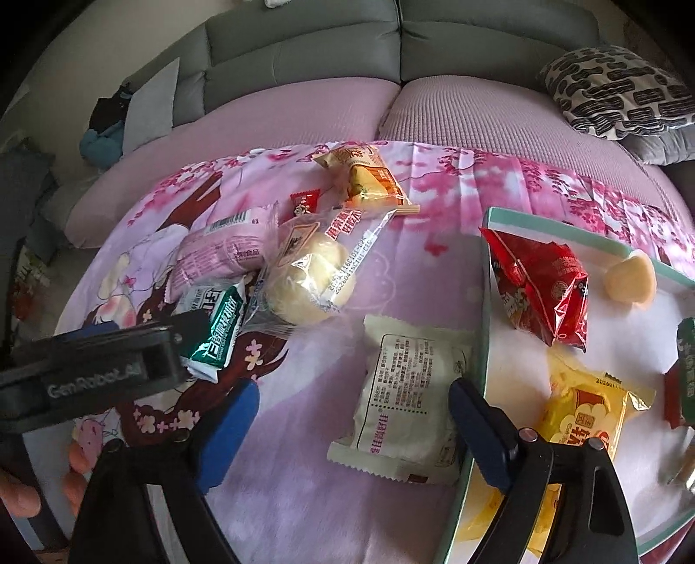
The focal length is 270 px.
The cream packet near x=404, y=399 lies at roughly 11.4 cm from the camera.
Along the camera's viewing axis, the red bag near x=539, y=291 is 10.1 cm out.
The estimated depth of pixel x=319, y=93 from the camera is 49.1 cm.
Pixel x=261, y=162 appears at a camera distance of 28.9 cm.
From the camera's viewpoint, the farther of pixel x=471, y=248 and pixel x=138, y=239 is pixel x=138, y=239.
Of pixel x=401, y=85 and pixel x=458, y=206, the one sitting further away is pixel x=401, y=85.
